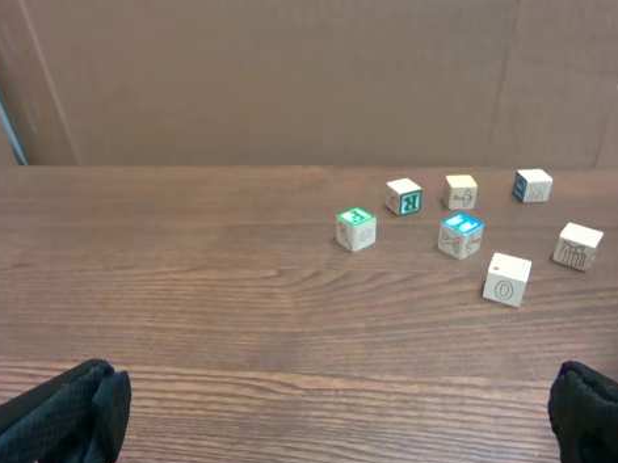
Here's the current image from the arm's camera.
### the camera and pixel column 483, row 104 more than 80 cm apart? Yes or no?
no

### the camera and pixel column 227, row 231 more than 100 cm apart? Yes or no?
no

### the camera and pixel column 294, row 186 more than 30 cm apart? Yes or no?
yes

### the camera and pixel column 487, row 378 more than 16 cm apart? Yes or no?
yes

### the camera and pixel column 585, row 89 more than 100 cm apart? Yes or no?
no

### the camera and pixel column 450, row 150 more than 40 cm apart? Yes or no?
yes

